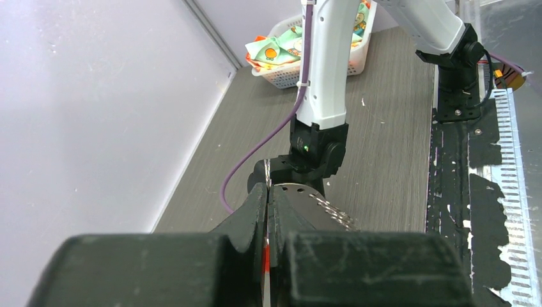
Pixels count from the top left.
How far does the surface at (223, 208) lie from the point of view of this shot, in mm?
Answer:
Approx. 722 millimeters
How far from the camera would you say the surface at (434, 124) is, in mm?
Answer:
Approx. 549 millimeters
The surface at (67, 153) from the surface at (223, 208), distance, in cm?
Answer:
Approx. 40.5 centimeters
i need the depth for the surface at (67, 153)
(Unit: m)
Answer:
Approx. 0.671 meters
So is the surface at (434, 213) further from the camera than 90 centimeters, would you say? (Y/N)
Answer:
N
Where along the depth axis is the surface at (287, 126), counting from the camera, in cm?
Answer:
Approx. 77.6 centimeters
